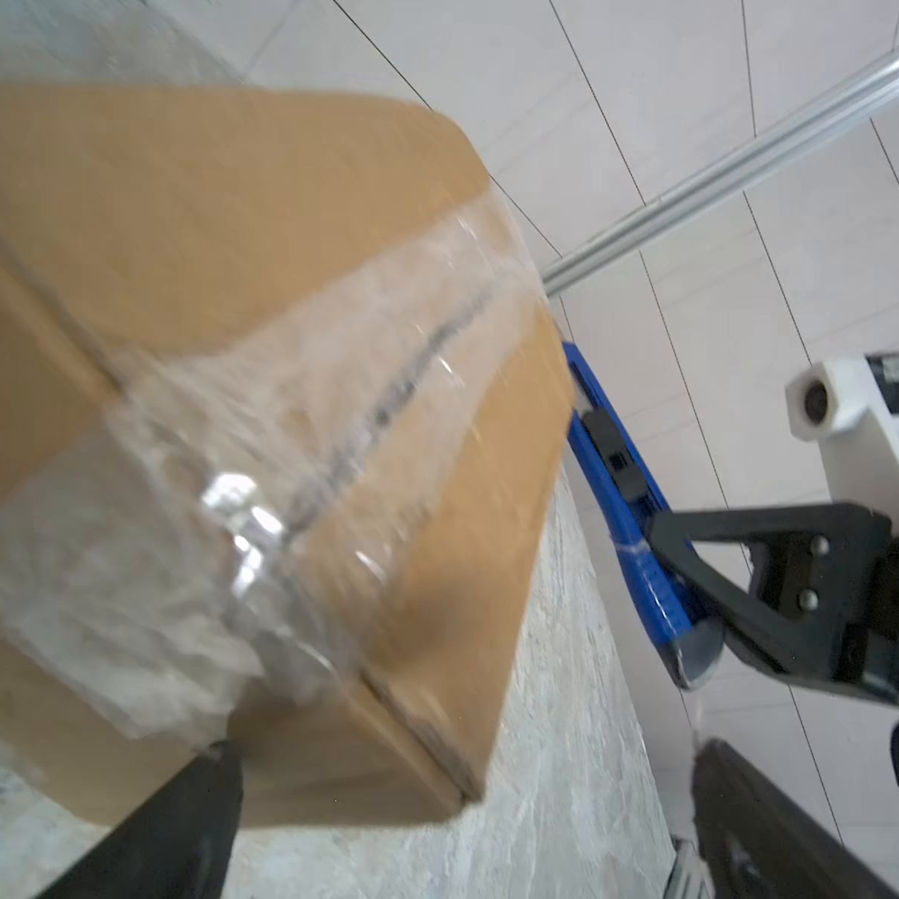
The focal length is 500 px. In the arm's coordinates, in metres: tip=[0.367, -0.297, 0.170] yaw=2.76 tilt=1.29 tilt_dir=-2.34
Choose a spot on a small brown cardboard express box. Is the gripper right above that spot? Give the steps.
Small brown cardboard express box: pixel (143, 405)
Going straight down, the gripper lands at: (459, 770)
Gap right in the picture ≈ -0.072 m
Gap up in the picture ≈ 0.031 m
Picture right, in the arm's axes = (cos(yaw), sin(yaw)) = (cos(2.76), sin(2.76)) = (-0.928, 0.372)
Picture up, in the arm's axes = (-sin(yaw), cos(yaw)) = (-0.372, -0.928)
Move = gap right × picture right + gap up × picture up = -0.072 × (-0.928, 0.372) + 0.031 × (-0.372, -0.928) = (0.055, -0.056) m
New position = tip + move = (0.367, -0.297) + (0.055, -0.056) = (0.422, -0.353) m
Length of the move = √(0.055² + (-0.056)²) = 0.078 m
Lined up (within 0.02 m)? 0.078 ≥ 0.02, so no
